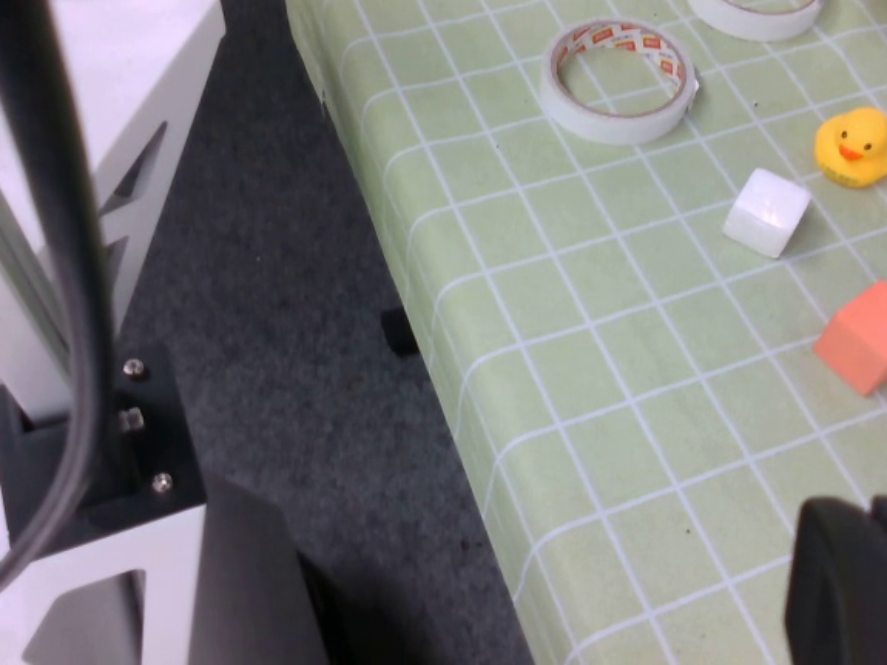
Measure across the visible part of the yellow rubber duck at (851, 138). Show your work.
Real size ~ 4.4 cm
Edges: (842, 114), (870, 184)
Size in the image = sqrt((870 - 842)**2 + (184 - 114)**2) = 75 px
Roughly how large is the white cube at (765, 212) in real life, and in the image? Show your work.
Real size ~ 4.1 cm
Edges: (749, 245), (784, 179)
Size in the image = sqrt((784 - 749)**2 + (245 - 179)**2) = 75 px
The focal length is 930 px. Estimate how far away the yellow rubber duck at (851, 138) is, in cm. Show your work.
Depth = focal length * real size / size in the image = 930 * 4.4 / 75 = 54.6 cm
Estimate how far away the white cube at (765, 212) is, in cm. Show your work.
Depth = focal length * real size / size in the image = 930 * 4.1 / 75 = 50.8 cm
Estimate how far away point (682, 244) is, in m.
0.528
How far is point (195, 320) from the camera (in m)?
1.267
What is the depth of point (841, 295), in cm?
51.4
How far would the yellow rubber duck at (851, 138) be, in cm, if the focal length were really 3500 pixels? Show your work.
Depth = focal length * real size / size in the image = 3500 * 4.4 / 75 = 205.3 cm
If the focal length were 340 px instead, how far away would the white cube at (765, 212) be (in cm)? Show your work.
Depth = focal length * real size / size in the image = 340 * 4.1 / 75 = 18.6 cm
